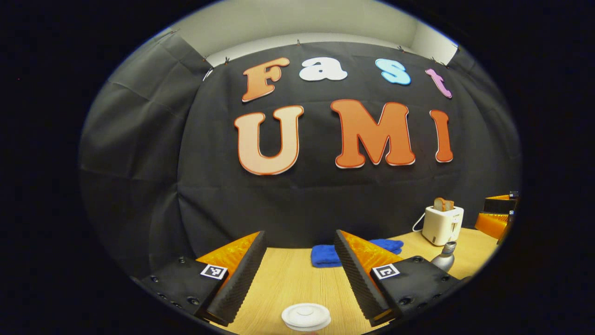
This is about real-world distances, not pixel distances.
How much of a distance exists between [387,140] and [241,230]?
807mm

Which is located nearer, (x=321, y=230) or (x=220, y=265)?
(x=220, y=265)

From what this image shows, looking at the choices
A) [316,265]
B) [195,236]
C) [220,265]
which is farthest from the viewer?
[195,236]

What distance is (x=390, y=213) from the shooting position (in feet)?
1.79

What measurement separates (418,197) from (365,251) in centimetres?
63.6

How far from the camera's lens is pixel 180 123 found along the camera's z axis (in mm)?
574

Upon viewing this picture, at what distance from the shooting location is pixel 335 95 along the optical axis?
0.56 m

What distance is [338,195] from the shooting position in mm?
583

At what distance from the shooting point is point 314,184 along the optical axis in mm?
596

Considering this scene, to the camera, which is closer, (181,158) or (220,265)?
(220,265)

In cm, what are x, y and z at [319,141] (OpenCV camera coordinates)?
(8.7, -13.8, 58.4)

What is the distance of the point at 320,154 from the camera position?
0.59 metres

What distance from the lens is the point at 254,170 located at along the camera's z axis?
2.063 ft

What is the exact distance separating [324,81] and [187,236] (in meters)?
1.13

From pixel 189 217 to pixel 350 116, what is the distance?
36.87 inches

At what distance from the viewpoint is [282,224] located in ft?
2.04

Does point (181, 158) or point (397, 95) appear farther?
point (181, 158)

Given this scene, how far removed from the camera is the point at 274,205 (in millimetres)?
620

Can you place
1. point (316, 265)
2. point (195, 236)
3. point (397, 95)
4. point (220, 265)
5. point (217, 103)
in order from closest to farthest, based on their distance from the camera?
point (220, 265) → point (316, 265) → point (397, 95) → point (195, 236) → point (217, 103)

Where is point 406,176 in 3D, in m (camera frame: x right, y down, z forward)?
(0.466, 0.021, 0.517)

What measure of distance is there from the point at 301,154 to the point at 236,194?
358 millimetres

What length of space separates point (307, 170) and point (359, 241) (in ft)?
1.60

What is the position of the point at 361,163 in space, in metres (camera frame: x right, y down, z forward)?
(0.253, -0.037, 0.549)
